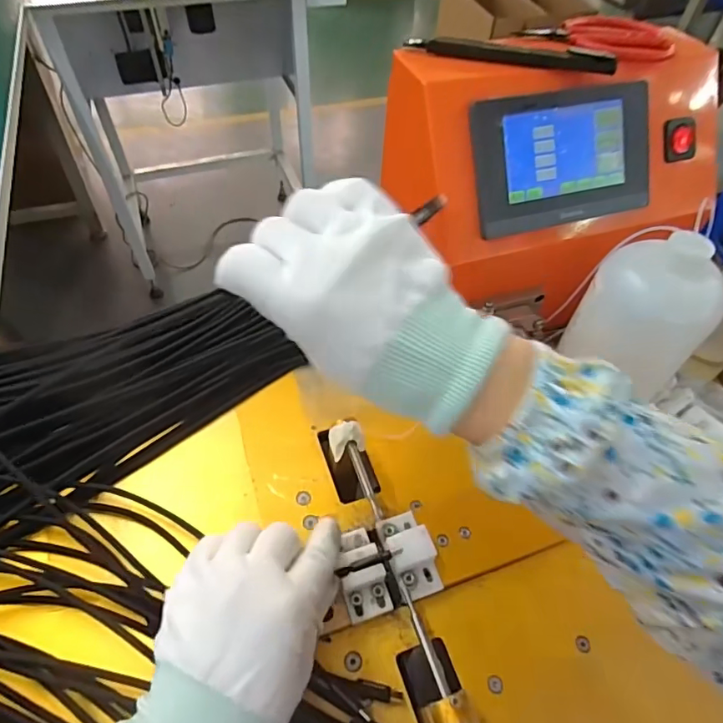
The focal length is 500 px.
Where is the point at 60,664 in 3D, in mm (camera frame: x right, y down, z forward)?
(-161, 162, 265)

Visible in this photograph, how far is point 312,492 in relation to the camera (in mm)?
345

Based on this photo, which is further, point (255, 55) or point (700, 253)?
point (255, 55)

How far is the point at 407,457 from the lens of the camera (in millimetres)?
365

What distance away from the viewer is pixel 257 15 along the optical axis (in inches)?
48.24

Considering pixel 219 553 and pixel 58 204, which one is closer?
pixel 219 553

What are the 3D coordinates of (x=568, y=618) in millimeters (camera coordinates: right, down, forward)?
(125, 155, 300)

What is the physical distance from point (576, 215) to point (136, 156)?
7.626ft

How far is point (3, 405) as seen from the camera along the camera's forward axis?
13.21 inches

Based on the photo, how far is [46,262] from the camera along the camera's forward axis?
1.55 metres

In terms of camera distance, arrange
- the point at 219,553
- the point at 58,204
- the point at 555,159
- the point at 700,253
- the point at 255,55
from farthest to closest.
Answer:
the point at 58,204
the point at 255,55
the point at 555,159
the point at 700,253
the point at 219,553

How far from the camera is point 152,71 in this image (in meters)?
1.13

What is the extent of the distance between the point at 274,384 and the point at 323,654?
0.629 feet

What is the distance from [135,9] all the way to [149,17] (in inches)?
1.14

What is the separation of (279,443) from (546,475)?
0.22 metres

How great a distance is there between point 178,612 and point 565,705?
223 mm

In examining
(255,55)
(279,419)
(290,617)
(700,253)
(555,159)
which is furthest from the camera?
(255,55)

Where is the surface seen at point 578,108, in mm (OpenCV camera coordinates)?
(145, -169, 332)

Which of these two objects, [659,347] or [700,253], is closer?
[700,253]

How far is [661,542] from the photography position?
201mm

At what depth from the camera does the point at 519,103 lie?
1.044 feet

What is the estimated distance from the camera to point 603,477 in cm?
20.2

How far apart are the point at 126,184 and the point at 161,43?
0.54 meters
